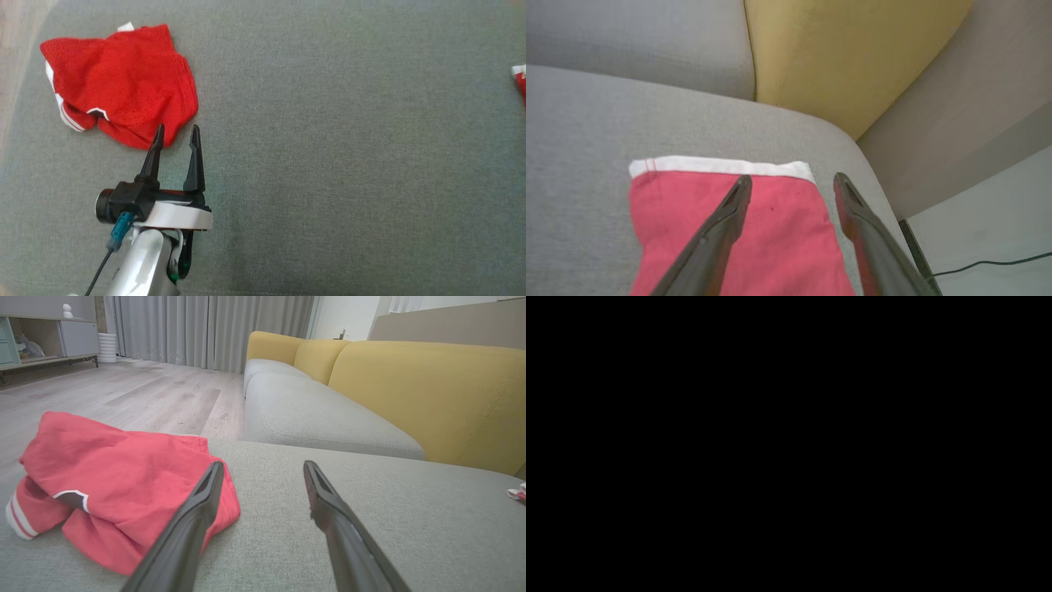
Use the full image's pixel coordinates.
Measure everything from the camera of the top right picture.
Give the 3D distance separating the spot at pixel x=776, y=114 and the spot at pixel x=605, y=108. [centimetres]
20.9 cm
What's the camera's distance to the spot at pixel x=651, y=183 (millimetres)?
146 mm
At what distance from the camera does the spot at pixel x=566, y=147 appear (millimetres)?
169 mm
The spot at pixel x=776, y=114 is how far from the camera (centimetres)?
32.1 cm
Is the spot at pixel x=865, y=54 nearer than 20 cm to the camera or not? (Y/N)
N
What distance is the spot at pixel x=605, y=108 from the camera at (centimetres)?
21.0 cm
